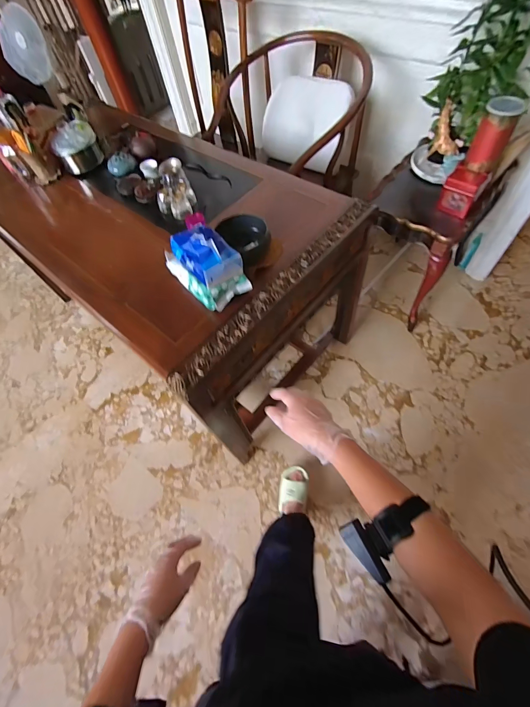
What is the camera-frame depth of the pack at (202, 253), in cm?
78.6
